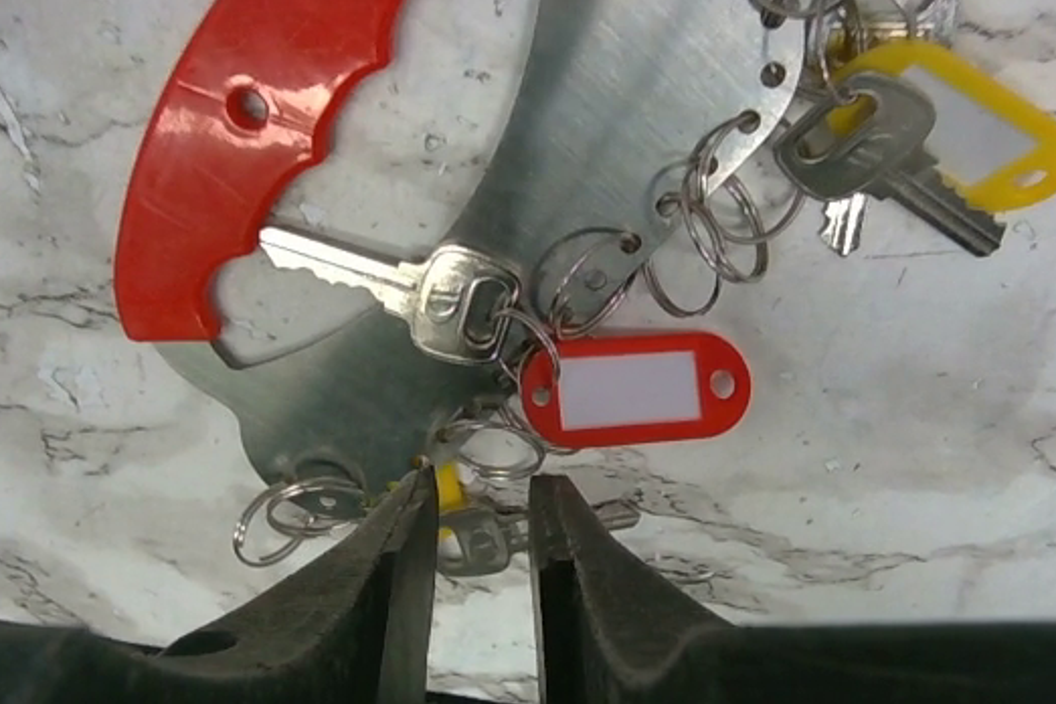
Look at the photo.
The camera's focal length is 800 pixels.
Operator: one word, left or right: which side of the silver key at (450, 298) is the red tag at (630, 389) on in the picture? Return JSON.
Robot: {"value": "right"}
Operator: Which way, left or right, should the silver key at (450, 298) be dragged across the image to reach the yellow-tagged key at (1008, 152)? Return JSON.
Robot: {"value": "right"}
Operator: Fingers open to 5cm. Is the red tag too wide for them? Return JSON.
Robot: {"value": false}
Operator: Considering only the image's vertical axis, to reach the silver key at (450, 298), which way does the yellow-tagged key at (1008, 152) need to move? Return JSON.
Robot: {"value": "down"}
